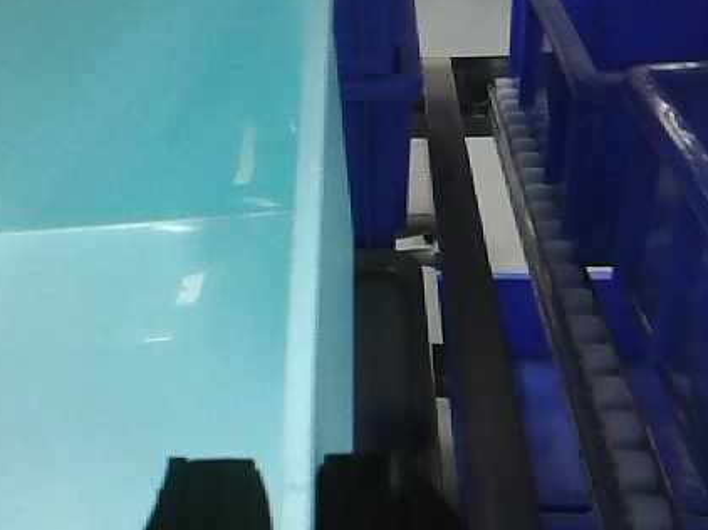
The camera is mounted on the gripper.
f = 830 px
Query: Identify whichever of the spot at (561, 255) and the spot at (492, 113) lies farther from the camera.
Result: the spot at (492, 113)
Query: Kindly provide the distance between the spot at (410, 74) and the spot at (561, 255). Use cm.
Result: 22.6 cm
Query: i need the depth for the spot at (108, 374)
Use cm.
Result: 21.7 cm
Query: The spot at (577, 270) vs the spot at (410, 74), which is nearer the lens?
Result: the spot at (410, 74)
Query: Calculate the distance from the spot at (492, 113) to the spot at (356, 519). Use cm.
Result: 91.9 cm
Query: Judging by depth only, is the spot at (356, 519) nearer to the viewer than the spot at (586, 57)? (Y/N)
Result: Y
